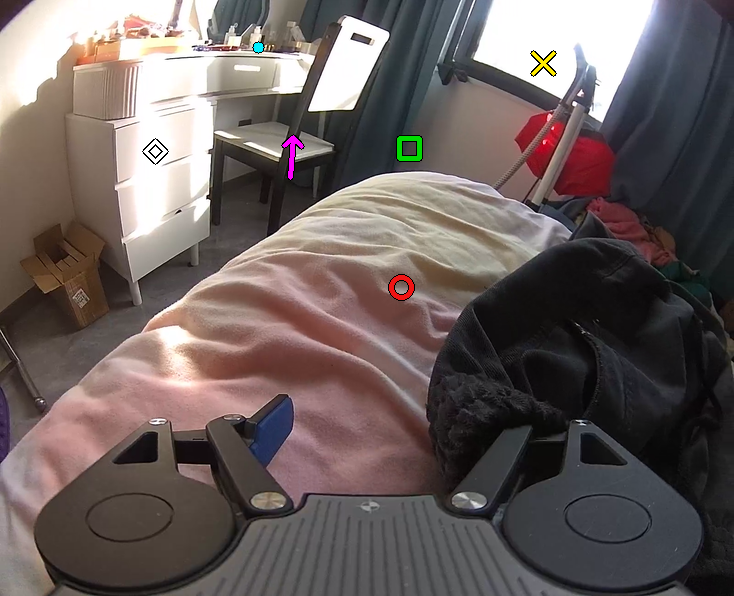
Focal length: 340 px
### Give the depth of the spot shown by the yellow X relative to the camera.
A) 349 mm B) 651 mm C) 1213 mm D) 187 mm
C

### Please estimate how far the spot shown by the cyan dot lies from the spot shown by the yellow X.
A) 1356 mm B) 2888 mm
A

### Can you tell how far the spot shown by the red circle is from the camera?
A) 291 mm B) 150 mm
A

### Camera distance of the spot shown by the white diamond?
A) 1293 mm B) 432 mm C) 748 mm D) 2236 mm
C

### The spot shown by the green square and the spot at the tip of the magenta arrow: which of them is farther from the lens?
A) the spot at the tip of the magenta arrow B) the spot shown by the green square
B

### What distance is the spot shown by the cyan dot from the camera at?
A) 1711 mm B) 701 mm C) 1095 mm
C

